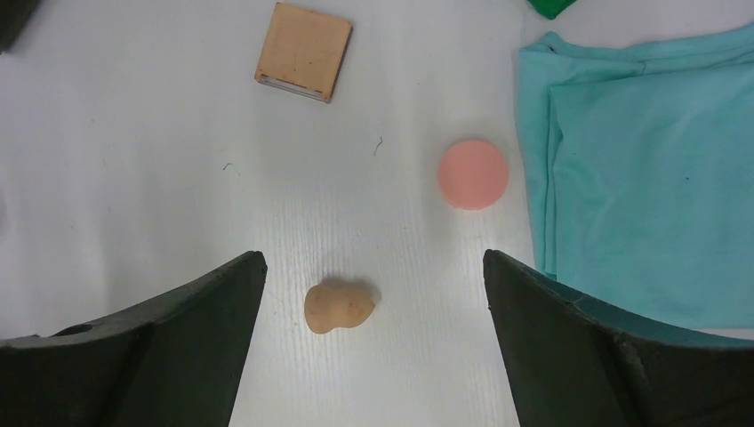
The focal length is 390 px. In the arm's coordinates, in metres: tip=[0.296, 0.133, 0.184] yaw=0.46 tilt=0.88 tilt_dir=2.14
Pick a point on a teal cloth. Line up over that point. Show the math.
Teal cloth: at (637, 113)
Going straight down, the gripper lands at: (401, 232)
Offset right in the image ≈ 0.172 m
Offset up in the image ≈ 0.089 m
Image right, in the arm's axes = (cos(yaw), sin(yaw)) = (cos(0.46), sin(0.46)) = (0.896, 0.444)
Image up, in the arm's axes = (-sin(yaw), cos(yaw)) = (-0.444, 0.896)
Move = offset right * image right + offset up * image up = 0.172 * (0.896, 0.444) + 0.089 * (-0.444, 0.896) = (0.115, 0.156) m
Goal = tip + move = (0.296, 0.133) + (0.115, 0.156) = (0.411, 0.289) m
Distance to move = sqrt(0.115^2 + 0.156^2) = 0.194 m
Already lined up (within 0.02 m)? 0.194 >= 0.02, so no
